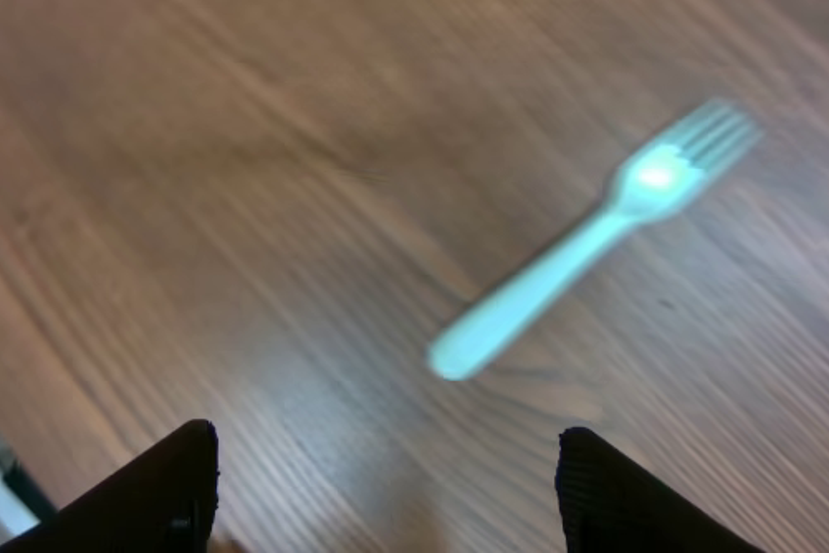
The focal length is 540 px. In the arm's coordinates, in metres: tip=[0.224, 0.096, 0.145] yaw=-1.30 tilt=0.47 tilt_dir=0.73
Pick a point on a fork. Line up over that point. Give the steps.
Fork: at (690, 154)
Where the gripper would land: (462, 318)
Gap right in the picture ≈ 0.092 m
Gap up in the picture ≈ 0.072 m
Picture right, in the arm's axes = (cos(yaw), sin(yaw)) = (cos(-1.30), sin(-1.30)) = (0.267, -0.964)
Picture up, in the arm's axes = (-sin(yaw), cos(yaw)) = (0.964, 0.267)
Move = gap right · picture right + gap up · picture up = 0.092 · (0.267, -0.964) + 0.072 · (0.964, 0.267) = (0.094, -0.069) m
Target = tip + move = (0.224, 0.096) + (0.094, -0.069) = (0.318, 0.027) m
Length of the move = √(0.094² + (-0.069)²) = 0.117 m
Lined up before moving (within 0.02 m)? 0.117 ≥ 0.02, so no
